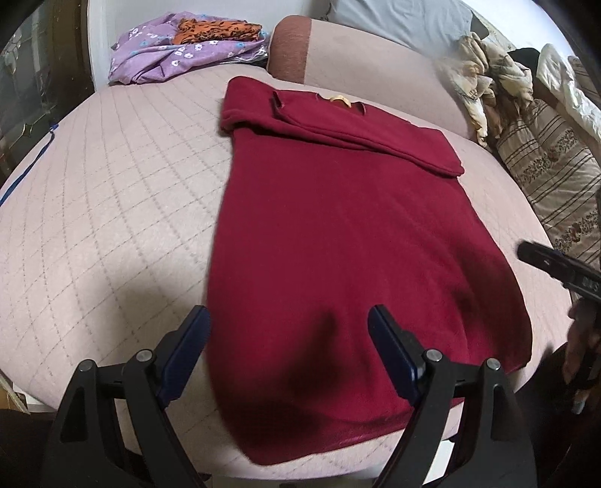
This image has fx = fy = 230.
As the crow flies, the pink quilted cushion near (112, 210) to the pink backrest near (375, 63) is 68.2 cm.
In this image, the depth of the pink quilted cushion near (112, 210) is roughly 16.7 cm.
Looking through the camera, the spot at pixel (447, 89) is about 47.3 cm away.
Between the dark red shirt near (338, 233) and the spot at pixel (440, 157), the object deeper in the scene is the spot at pixel (440, 157).
